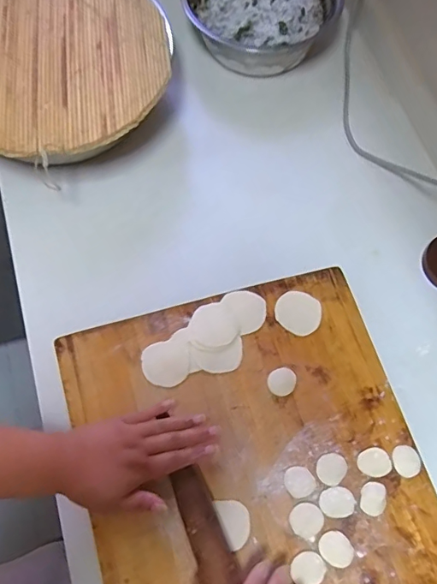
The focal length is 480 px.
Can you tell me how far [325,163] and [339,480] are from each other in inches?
17.05

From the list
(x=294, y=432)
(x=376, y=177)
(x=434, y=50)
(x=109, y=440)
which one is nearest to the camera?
(x=109, y=440)

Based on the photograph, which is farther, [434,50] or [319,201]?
[434,50]

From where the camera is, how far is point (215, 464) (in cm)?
49.4

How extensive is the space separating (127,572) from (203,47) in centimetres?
73.0

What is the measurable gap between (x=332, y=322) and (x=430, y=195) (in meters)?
0.244

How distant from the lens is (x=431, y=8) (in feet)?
2.662

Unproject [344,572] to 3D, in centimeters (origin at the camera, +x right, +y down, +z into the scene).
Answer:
(12.6, 28.0, 44.8)

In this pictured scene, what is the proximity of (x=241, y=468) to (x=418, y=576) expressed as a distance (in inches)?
8.12

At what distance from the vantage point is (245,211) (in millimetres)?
666

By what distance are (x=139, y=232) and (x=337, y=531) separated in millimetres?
444

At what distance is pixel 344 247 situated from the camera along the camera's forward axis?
635mm

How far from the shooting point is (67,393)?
1.713 ft

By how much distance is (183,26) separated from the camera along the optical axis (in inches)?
30.33

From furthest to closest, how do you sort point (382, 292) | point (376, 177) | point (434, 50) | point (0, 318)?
point (0, 318)
point (434, 50)
point (376, 177)
point (382, 292)

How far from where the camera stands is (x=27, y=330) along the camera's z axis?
1.946 ft

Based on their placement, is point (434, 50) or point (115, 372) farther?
point (434, 50)

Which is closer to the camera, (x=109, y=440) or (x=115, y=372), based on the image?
(x=109, y=440)

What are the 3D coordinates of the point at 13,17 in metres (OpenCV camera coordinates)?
(-0.264, -0.348, 0.655)

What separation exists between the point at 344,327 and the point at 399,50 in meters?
0.499

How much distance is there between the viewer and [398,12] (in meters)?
0.801

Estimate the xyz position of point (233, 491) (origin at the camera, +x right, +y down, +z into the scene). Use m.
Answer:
(0.016, 0.209, 0.478)

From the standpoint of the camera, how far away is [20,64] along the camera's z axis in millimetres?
621
